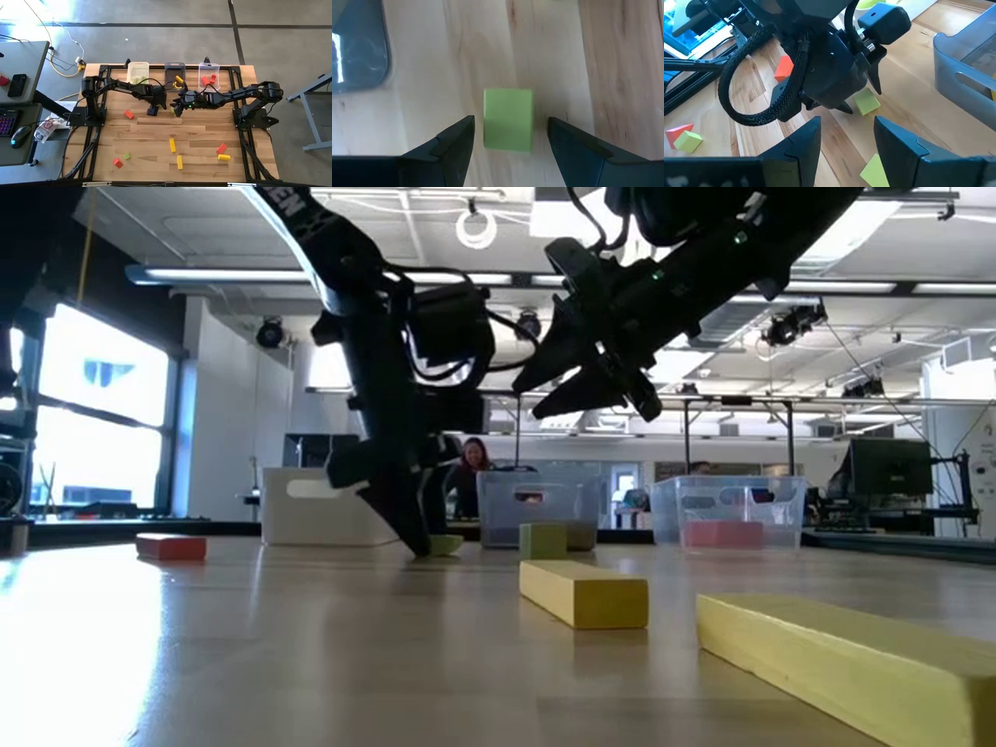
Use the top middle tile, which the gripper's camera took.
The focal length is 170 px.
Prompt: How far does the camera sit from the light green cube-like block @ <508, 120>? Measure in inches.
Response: Close to 3.8 inches.

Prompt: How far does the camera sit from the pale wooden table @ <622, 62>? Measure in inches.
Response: Close to 4.0 inches.

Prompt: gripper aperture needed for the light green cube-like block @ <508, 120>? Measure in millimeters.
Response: About 28 millimeters across.

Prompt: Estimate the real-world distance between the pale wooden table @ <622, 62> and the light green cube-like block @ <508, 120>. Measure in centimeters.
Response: My estimate is 7.8 centimeters.

